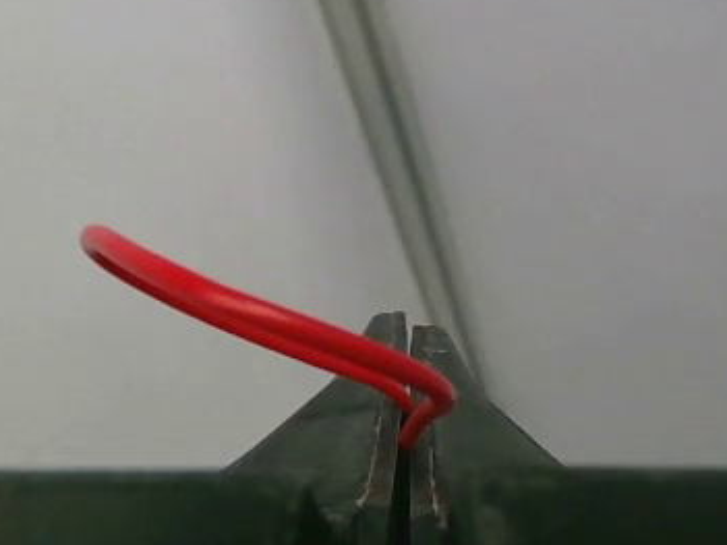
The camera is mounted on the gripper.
[request] Find the distance between pixel (612, 216) and the camera. Round it.
[reply] Roughly 38 centimeters.
[request] How far away from the viewer does pixel (512, 17) sit? Round it.
[reply] Roughly 36 centimeters.
[request] If I drew a straight line from pixel (703, 5) to pixel (583, 413), how long would it be? Round it.
[reply] Roughly 33 centimeters.
[request] Could you estimate how far pixel (583, 413) is from the camera? Round it.
[reply] Roughly 53 centimeters.
[request] Now determine: pixel (703, 5) or pixel (30, 21), which is farther from the camera?
[reply] Pixel (30, 21).
[request] which of pixel (676, 376) and pixel (365, 494) does the camera see from farther away
[reply] Pixel (676, 376).
[request] what's the real distance pixel (612, 216) to pixel (676, 376)
Round it.
[reply] Roughly 9 centimeters.
